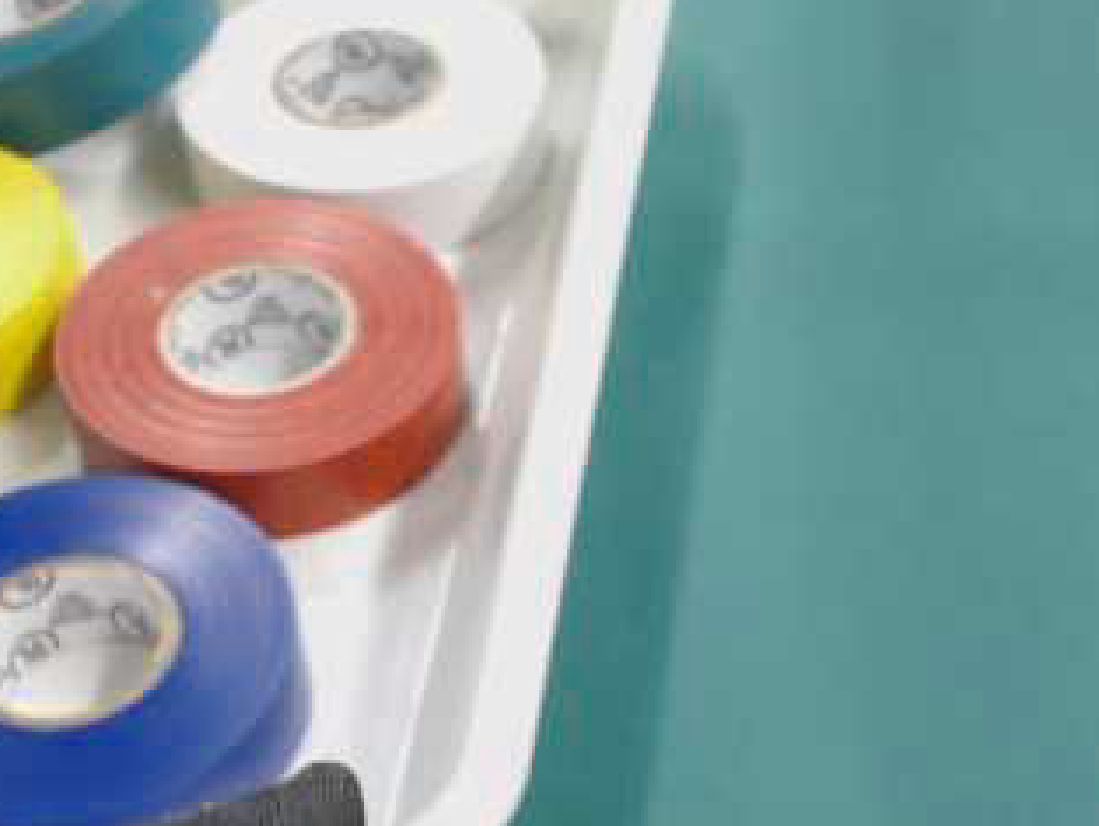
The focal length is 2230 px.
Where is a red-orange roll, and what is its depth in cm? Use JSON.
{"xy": [264, 351], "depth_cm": 42.3}
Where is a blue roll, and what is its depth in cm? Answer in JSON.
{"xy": [47, 36], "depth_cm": 45.4}
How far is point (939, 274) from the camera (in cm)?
45.3
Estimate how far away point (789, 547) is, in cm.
40.6
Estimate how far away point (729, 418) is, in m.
0.428
